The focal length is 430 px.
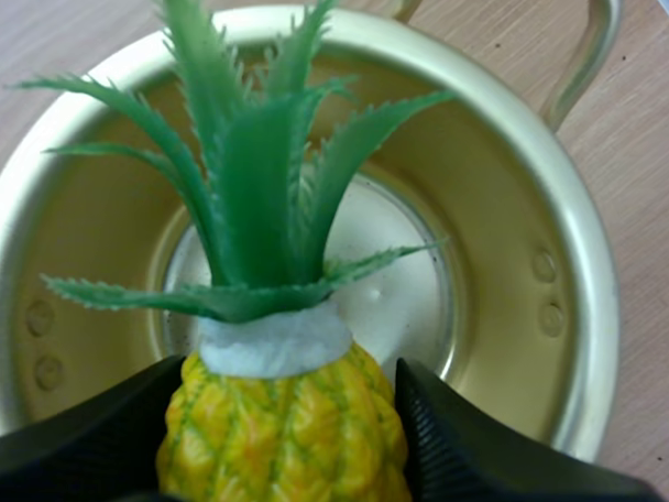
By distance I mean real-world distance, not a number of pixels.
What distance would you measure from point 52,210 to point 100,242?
0.024 m

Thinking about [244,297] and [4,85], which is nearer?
[244,297]

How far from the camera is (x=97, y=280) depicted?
140 millimetres

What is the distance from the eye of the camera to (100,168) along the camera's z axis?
0.121 metres

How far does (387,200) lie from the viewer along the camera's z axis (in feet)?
0.577

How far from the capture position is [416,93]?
0.114 m

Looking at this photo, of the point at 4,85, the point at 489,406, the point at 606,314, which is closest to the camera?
the point at 606,314

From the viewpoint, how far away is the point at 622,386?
17.8 centimetres

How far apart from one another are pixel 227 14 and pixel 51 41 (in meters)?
0.117

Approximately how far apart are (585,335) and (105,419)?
11.1 cm

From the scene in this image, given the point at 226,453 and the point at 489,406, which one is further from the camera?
the point at 489,406

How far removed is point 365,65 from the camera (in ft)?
0.371

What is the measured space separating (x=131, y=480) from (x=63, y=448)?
25 millimetres

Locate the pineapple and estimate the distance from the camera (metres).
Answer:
[281,426], 0.079 metres

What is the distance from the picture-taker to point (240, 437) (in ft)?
0.259

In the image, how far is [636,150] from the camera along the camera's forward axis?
184 millimetres

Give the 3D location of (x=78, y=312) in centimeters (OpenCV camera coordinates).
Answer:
(-8.0, 1.9, 13.4)

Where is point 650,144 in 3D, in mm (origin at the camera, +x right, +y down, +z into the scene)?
(139, -47, 184)
